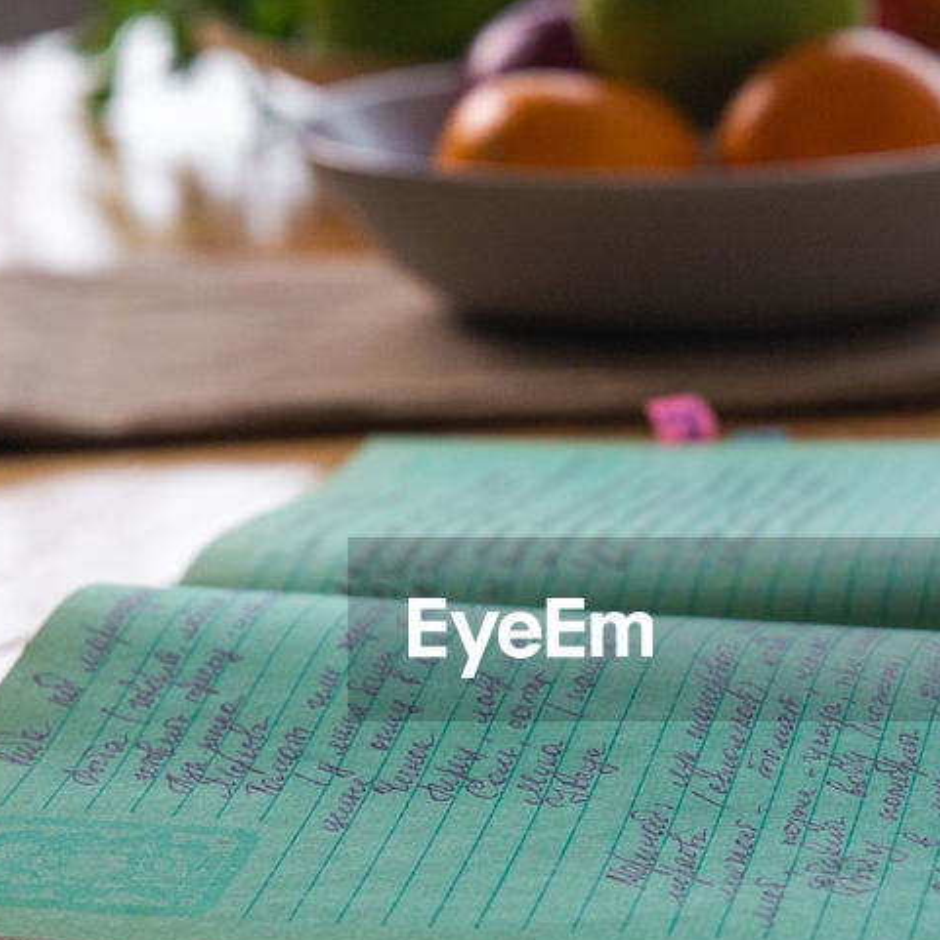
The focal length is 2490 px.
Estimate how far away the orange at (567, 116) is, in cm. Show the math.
Edges: (440, 134), (697, 140)
Actual size: about 8.6 cm
Apparent size = sqrt((697 - 440)^2 + (140 - 134)^2) = 257 px
Distance = focal length * actual size / apparent size = 2490 * 8.6 / 257 = 83.3 cm
